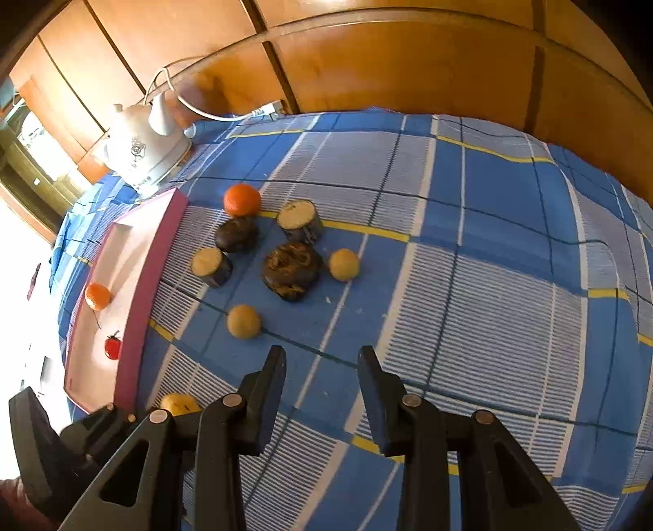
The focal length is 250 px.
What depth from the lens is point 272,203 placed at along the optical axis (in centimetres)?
25.6

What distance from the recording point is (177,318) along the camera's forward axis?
0.721ft

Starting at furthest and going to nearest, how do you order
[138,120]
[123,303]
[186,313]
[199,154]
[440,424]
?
[199,154] → [138,120] → [123,303] → [186,313] → [440,424]

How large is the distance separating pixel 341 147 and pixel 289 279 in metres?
0.191

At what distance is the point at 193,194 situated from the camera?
307 mm

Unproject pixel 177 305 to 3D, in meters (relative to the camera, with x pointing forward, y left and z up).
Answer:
(0.227, 0.148, -0.021)

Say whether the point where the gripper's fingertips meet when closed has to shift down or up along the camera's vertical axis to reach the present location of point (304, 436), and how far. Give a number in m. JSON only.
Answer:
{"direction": "down", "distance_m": 0.066}

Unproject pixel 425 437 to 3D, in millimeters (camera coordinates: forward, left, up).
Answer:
(60, -31, -46)

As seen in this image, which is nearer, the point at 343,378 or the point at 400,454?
the point at 400,454

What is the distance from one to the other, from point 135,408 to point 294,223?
0.246 m

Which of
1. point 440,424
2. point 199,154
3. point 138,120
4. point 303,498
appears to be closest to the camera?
point 440,424

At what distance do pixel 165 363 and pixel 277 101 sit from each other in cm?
42.9

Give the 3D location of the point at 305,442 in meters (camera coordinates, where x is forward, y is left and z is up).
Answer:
(0.146, 0.011, -0.107)

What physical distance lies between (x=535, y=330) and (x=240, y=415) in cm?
19.8

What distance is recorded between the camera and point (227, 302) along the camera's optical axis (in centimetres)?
21.4

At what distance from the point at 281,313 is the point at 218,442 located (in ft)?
0.462

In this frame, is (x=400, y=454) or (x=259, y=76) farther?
(x=259, y=76)

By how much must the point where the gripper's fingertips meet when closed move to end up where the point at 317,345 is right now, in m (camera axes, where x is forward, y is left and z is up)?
(0.048, 0.004, -0.007)

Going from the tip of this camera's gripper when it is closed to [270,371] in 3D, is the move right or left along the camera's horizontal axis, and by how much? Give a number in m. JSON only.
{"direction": "left", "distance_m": 0.022}

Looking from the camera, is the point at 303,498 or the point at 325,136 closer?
the point at 303,498

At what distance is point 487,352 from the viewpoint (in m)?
0.142

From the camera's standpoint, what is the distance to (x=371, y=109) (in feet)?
1.006

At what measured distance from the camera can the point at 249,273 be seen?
0.222 metres

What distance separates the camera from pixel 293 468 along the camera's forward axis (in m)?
0.138

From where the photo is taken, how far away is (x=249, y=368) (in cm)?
18.1

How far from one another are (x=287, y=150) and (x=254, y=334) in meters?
0.243

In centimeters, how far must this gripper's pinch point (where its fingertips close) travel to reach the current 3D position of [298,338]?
5.7
